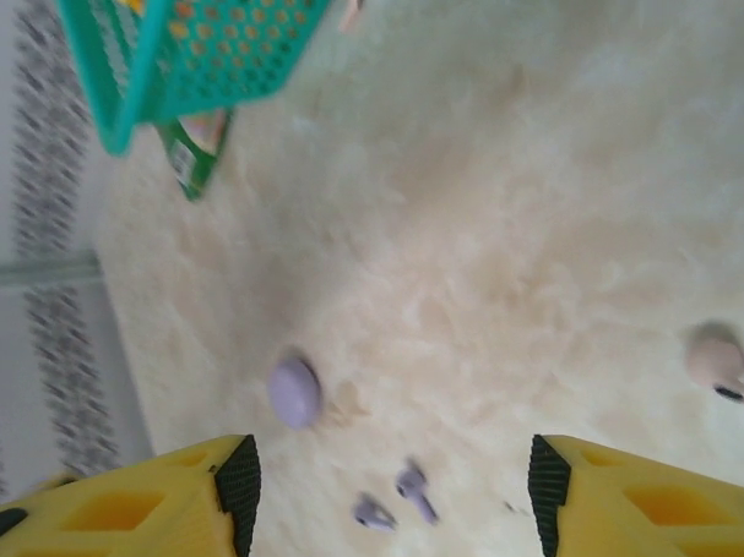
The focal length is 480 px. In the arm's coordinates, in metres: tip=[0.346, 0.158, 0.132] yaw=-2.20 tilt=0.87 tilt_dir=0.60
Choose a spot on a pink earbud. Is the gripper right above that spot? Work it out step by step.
Pink earbud: at (723, 364)
Going straight down, the gripper lands at: (645, 330)
Error right in the image ≈ 0.027 m
Error up in the image ≈ -0.004 m
Image right, in the arm's axes = (cos(yaw), sin(yaw)) = (cos(-2.20), sin(-2.20)) = (-0.589, -0.808)
Image up, in the arm's axes = (-sin(yaw), cos(yaw)) = (0.808, -0.589)
Move = error right × image right + error up × image up = 0.027 × (-0.589, -0.808) + (-0.004) × (0.808, -0.589) = (-0.019, -0.019) m
Target = tip + move = (0.346, 0.158) + (-0.019, -0.019) = (0.327, 0.139) m
Length of the move = √((-0.019)² + (-0.019)²) = 0.027 m
Lined up (within 0.02 m)? 0.027 ≥ 0.02, so no
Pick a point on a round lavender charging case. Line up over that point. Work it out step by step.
Round lavender charging case: at (296, 391)
Going straight down, the gripper lands at: (645, 330)
Error right in the image ≈ -0.209 m
Error up in the image ≈ -0.087 m
Image right, in the arm's axes = (cos(yaw), sin(yaw)) = (cos(-2.20), sin(-2.20)) = (-0.589, -0.808)
Image up, in the arm's axes = (-sin(yaw), cos(yaw)) = (0.808, -0.589)
Move = error right × image right + error up × image up = -0.209 × (-0.589, -0.808) + (-0.087) × (0.808, -0.589) = (0.053, 0.220) m
Target = tip + move = (0.346, 0.158) + (0.053, 0.220) = (0.399, 0.378) m
Length of the move = √(0.053² + 0.220²) = 0.226 m
Lined up before moving (within 0.02 m)? 0.226 ≥ 0.02, so no
